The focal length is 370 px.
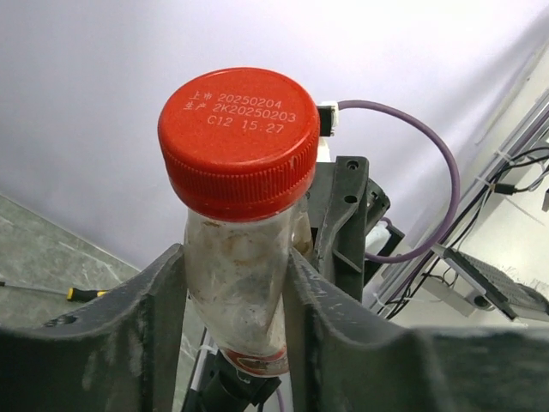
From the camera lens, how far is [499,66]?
0.663m

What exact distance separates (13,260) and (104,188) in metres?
0.219

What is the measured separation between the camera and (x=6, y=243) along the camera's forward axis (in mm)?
575

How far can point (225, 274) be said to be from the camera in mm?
118

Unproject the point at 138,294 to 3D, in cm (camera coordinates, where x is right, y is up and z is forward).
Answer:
(-3.4, -2.2, 9.0)

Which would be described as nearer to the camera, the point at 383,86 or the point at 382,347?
the point at 382,347

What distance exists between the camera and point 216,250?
4.39 inches

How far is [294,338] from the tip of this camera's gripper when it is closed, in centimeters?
6.0

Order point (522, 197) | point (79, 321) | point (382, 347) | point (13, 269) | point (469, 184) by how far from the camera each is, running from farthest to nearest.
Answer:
point (522, 197) → point (469, 184) → point (13, 269) → point (79, 321) → point (382, 347)

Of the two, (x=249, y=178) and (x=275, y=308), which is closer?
(x=249, y=178)

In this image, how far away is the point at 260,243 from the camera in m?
0.109

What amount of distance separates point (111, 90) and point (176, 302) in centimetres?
66.5

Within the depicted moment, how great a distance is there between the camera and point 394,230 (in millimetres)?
576

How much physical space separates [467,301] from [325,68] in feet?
1.880

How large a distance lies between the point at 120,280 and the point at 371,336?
26.60 inches

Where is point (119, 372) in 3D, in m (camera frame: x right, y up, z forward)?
(-0.027, -0.029, 0.063)

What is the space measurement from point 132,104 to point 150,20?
0.488 ft

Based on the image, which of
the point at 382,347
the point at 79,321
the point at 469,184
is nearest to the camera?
the point at 382,347

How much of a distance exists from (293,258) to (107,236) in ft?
2.384

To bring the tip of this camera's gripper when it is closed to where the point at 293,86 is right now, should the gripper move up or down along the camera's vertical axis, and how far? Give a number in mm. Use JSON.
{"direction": "up", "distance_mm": 49}

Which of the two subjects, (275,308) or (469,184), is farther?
(469,184)

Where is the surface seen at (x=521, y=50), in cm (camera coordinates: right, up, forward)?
(42.2, 26.6, 65.5)

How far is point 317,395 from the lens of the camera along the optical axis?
6.6cm

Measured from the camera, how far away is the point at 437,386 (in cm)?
3.2

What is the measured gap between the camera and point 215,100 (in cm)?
9.2

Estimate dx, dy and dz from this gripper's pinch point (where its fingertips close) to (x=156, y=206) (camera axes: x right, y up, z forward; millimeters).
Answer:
(-223, 17, 585)

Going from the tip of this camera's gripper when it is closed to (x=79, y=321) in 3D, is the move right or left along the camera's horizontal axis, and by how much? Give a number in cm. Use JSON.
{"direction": "left", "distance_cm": 2.3}
